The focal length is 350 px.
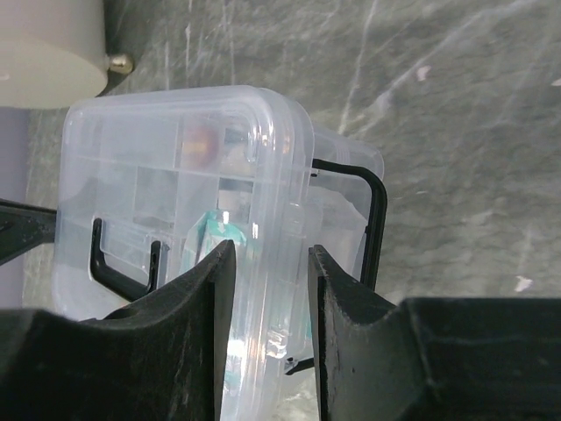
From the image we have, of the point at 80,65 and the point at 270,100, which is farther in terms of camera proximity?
the point at 80,65

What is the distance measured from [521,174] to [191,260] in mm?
196

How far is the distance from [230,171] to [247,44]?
0.22 m

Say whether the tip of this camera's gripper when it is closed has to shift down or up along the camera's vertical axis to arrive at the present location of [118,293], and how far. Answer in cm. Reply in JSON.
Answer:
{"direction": "down", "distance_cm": 3.9}

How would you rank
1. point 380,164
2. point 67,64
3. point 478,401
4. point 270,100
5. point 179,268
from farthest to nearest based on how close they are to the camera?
point 67,64
point 380,164
point 179,268
point 270,100
point 478,401

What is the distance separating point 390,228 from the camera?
0.805 feet

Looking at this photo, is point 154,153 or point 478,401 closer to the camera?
point 478,401

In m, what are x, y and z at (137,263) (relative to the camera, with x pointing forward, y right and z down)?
(0.220, -0.096, 0.036)

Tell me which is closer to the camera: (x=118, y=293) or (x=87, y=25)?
(x=118, y=293)

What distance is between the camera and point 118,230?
0.769ft

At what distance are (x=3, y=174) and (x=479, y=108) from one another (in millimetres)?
822

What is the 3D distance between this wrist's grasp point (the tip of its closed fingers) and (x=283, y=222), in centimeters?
1.1

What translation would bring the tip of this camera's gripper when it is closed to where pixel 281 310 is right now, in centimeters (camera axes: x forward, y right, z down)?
(0.6, 0.1, 2.9)

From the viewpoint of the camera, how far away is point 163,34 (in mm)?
412

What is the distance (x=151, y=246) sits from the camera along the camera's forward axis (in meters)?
0.21

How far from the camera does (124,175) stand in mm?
232

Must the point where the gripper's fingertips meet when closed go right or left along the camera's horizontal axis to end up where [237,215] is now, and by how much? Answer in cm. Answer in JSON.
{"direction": "left", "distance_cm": 2.1}

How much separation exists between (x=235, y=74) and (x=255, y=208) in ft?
0.77

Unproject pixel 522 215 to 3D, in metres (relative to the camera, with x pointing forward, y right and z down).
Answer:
(0.199, 0.138, 0.004)

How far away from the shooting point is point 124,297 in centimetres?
22.1

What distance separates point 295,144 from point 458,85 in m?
0.14

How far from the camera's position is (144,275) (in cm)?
21.6

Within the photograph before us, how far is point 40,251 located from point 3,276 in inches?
5.05

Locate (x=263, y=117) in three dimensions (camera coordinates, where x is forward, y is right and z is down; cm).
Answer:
(14.8, -1.0, -3.9)

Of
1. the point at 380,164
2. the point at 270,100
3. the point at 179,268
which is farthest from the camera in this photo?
the point at 380,164

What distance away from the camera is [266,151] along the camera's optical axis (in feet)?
0.48

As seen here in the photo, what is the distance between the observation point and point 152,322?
0.06 m
